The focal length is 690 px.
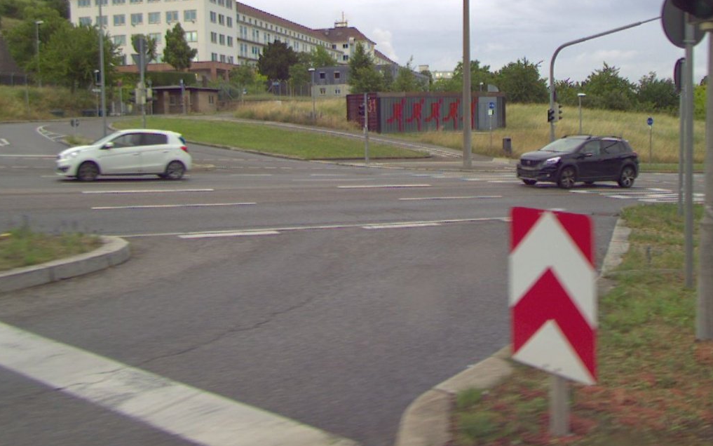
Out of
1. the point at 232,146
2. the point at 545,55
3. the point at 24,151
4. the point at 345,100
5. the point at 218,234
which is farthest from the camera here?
the point at 345,100

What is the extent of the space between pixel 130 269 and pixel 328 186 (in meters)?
9.70

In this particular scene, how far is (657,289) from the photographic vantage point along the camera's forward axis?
6418 millimetres

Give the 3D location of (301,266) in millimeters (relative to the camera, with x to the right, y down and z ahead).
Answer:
(-610, 442, 7622)

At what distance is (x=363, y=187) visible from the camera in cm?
1666

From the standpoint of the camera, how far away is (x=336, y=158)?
31.9 meters

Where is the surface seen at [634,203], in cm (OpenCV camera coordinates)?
(536, -38, 1332)

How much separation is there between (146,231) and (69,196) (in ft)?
15.2

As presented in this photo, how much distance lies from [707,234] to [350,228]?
6.02 m

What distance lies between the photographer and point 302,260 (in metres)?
8.02

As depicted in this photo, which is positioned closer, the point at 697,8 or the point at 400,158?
the point at 697,8

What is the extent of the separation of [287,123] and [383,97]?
755cm

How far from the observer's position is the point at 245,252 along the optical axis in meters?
8.29

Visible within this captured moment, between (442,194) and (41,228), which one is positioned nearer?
(41,228)

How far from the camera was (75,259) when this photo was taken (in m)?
7.20

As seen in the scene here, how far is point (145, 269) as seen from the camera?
287 inches

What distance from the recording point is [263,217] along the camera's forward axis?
11.5m

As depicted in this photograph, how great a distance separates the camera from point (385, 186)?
17.0 meters

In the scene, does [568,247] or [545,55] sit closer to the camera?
[568,247]

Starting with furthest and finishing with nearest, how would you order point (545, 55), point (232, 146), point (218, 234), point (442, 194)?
point (232, 146) → point (545, 55) → point (442, 194) → point (218, 234)

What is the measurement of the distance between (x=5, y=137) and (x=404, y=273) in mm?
32810

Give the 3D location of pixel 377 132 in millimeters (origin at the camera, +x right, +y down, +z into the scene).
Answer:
(1348, -5709, 44664)

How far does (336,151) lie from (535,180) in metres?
15.0
